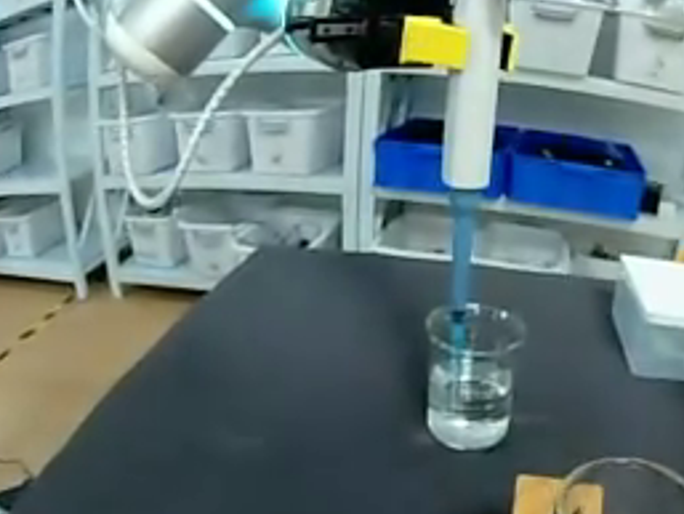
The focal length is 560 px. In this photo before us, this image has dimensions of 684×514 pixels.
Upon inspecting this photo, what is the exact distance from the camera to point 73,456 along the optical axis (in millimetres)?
375

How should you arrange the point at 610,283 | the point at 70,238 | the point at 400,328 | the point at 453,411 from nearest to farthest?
1. the point at 453,411
2. the point at 400,328
3. the point at 610,283
4. the point at 70,238

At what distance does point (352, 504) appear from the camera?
32.2cm

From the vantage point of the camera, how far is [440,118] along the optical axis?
2.239 metres

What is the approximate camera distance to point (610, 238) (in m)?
2.041

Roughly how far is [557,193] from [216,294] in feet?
4.238

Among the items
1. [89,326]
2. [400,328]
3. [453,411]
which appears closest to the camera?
[453,411]

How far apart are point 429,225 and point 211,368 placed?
5.637 feet

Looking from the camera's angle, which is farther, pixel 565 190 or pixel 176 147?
pixel 176 147

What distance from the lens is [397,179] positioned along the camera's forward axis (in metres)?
1.792

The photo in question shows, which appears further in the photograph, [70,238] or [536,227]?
[70,238]

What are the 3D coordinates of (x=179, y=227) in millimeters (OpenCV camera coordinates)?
(-653, -135, 2182)

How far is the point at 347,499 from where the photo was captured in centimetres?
32.6

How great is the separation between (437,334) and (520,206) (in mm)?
1422

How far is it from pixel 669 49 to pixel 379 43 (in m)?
1.416

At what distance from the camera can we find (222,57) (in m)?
1.967

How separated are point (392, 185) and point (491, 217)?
1.628ft

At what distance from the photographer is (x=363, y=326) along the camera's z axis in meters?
0.527

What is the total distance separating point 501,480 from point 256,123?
177.8 centimetres

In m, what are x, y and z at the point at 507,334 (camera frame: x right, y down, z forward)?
(0.109, 0.051, 0.358)

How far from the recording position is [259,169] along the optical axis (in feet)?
6.647

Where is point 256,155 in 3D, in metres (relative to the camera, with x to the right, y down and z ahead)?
(-0.320, -0.365, 2.007)

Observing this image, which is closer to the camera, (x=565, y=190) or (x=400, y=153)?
(x=565, y=190)
